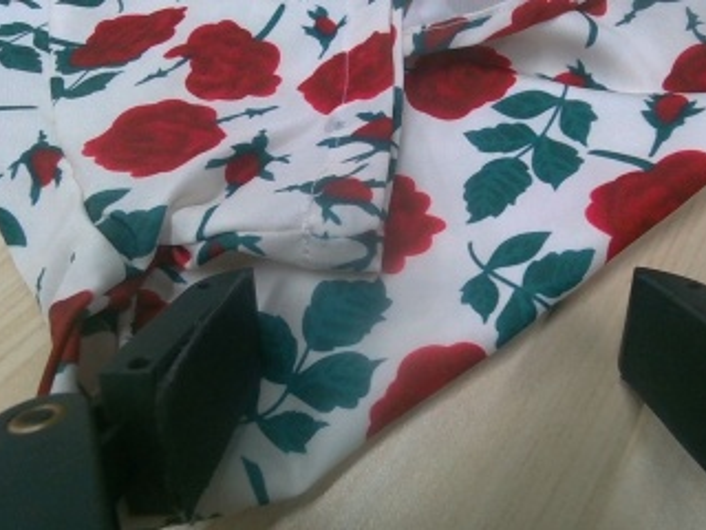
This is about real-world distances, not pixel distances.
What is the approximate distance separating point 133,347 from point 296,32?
11.3cm

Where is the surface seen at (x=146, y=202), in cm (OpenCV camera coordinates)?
(-4.3, -1.3, 10.4)

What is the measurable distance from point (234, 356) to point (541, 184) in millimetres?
80

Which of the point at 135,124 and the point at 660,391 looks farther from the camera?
the point at 135,124

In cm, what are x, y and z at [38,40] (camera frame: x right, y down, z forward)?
(-9.7, -7.0, 15.7)

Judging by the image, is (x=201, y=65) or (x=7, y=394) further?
(x=201, y=65)

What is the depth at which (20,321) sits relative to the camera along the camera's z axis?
112mm

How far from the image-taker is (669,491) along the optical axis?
0.084 m

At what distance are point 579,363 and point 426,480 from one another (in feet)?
0.132

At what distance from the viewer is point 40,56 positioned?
151 mm

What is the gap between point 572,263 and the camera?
3.92 inches

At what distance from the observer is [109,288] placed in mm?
88

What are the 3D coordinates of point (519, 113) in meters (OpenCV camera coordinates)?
(0.045, -0.041, 0.125)

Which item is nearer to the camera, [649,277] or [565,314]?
[649,277]

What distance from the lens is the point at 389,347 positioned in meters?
0.096

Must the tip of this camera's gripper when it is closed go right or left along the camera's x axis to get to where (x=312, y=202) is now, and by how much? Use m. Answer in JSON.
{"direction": "left", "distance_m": 0.027}

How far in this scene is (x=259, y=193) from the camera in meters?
0.105

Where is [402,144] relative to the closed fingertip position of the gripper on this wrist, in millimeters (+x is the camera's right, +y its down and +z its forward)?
(-6, -39, 14)

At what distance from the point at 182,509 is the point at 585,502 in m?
0.070

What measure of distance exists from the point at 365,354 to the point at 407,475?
24 mm

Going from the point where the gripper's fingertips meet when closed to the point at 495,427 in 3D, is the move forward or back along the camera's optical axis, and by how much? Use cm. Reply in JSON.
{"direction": "back", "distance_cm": 2.0}

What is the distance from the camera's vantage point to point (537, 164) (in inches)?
4.54

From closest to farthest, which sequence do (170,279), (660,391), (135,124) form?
1. (660,391)
2. (170,279)
3. (135,124)

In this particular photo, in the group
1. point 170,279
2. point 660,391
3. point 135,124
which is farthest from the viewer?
point 135,124

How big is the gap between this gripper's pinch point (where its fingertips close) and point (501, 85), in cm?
6.5

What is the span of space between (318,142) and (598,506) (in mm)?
98

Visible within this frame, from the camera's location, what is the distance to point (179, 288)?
0.096 metres
